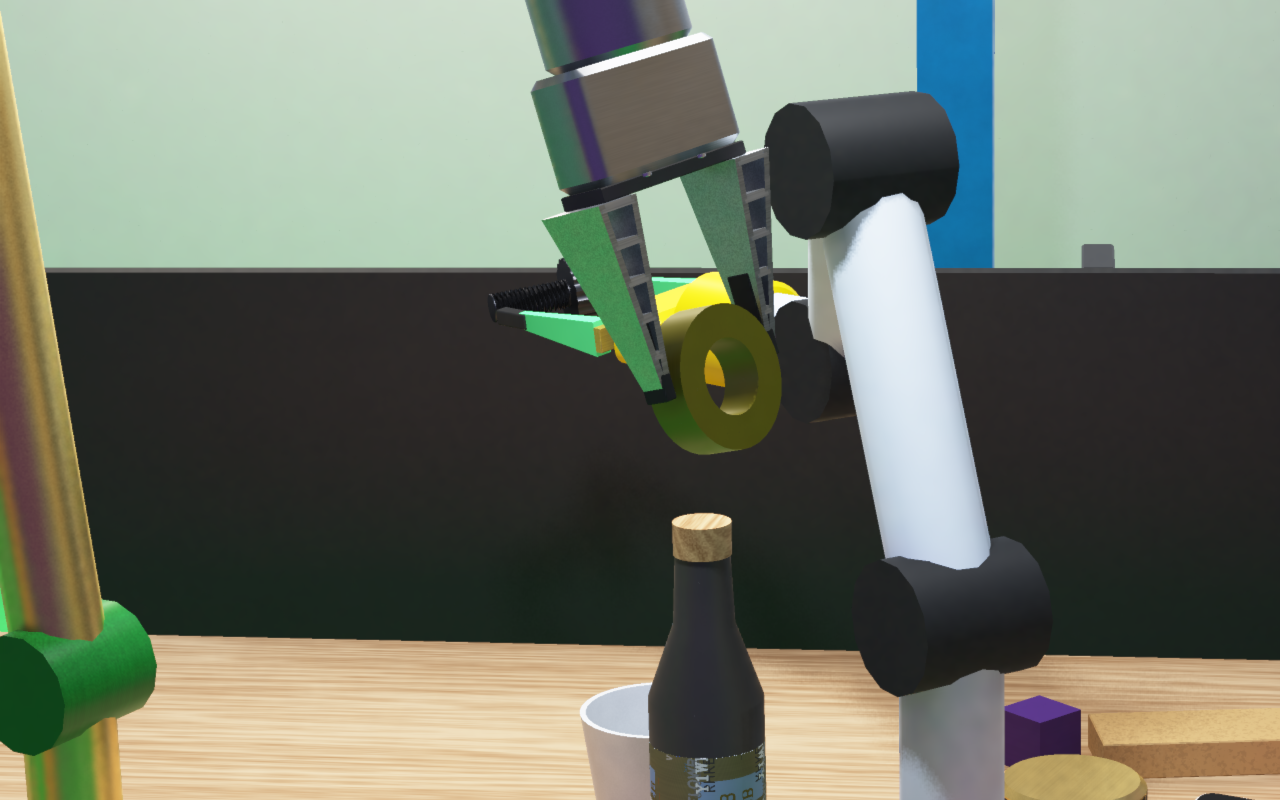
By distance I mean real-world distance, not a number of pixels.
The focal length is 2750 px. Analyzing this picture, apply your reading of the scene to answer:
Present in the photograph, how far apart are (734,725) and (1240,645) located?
731 millimetres

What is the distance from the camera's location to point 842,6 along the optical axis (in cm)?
460.8

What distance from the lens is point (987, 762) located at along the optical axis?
143.8 cm

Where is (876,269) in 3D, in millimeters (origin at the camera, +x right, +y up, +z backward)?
(123, 68, -1430)

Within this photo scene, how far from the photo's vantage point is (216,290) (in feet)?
6.780

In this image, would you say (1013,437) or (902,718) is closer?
(902,718)

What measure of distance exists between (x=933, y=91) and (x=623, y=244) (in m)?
2.385

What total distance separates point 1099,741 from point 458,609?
23.60 inches

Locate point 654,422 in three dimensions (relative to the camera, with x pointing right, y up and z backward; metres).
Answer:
(0.011, -0.017, -2.037)

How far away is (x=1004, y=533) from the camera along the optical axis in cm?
201.5

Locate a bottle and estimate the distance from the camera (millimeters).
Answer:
[705, 680], 1387 millimeters

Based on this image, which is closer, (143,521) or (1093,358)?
(1093,358)

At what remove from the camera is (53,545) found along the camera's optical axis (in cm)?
133.1

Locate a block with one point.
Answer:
(1041, 729)

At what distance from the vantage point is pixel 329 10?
478.2cm

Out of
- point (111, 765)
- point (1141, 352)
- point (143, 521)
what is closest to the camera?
point (111, 765)

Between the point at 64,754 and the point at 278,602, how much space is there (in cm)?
76.9

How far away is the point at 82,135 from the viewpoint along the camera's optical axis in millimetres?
4924

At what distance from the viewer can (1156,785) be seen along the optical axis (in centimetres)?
164.6
